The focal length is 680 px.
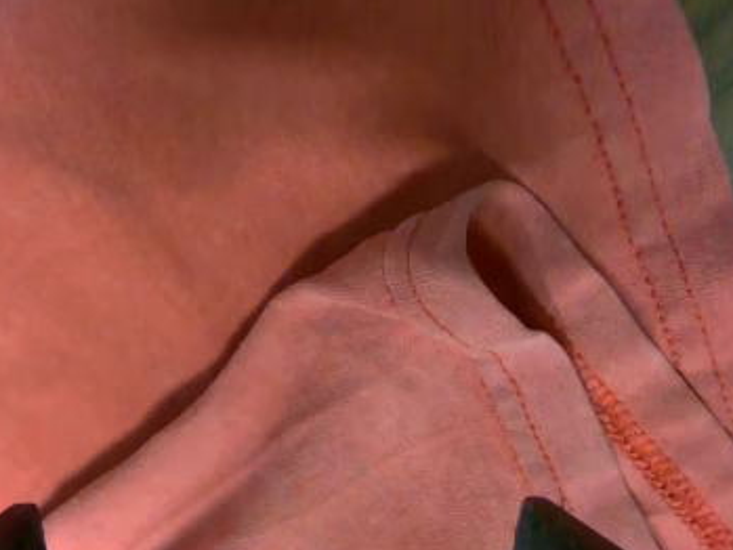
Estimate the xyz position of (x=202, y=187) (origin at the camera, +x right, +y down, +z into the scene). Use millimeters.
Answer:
(-35, -19, 143)

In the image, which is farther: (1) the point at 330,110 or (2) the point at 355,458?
(2) the point at 355,458

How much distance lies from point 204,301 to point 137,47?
5.6 centimetres

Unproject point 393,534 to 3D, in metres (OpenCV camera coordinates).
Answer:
(0.006, 0.063, 0.165)

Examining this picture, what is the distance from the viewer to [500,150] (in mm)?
133

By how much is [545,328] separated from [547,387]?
0.013 meters

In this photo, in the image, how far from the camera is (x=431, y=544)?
16.4 centimetres

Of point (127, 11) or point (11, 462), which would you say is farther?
point (11, 462)

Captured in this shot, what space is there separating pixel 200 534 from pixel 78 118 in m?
0.110

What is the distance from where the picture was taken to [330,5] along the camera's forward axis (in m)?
0.128

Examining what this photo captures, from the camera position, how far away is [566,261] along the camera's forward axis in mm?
137

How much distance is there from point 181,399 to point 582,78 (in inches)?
4.37

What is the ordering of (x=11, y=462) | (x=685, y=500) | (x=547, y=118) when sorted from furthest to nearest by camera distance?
(x=11, y=462), (x=685, y=500), (x=547, y=118)

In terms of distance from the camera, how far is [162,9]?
13.2 centimetres

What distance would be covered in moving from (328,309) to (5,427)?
0.101m

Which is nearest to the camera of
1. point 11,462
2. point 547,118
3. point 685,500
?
point 547,118

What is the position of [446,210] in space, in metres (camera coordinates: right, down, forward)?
(0.015, -0.012, 0.136)

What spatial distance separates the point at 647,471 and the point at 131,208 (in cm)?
12.4

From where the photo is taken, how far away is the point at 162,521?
176 millimetres

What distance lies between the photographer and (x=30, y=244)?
0.154 m

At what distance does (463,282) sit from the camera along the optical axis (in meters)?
0.135

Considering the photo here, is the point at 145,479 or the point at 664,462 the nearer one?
the point at 664,462

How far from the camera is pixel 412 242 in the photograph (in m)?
0.136
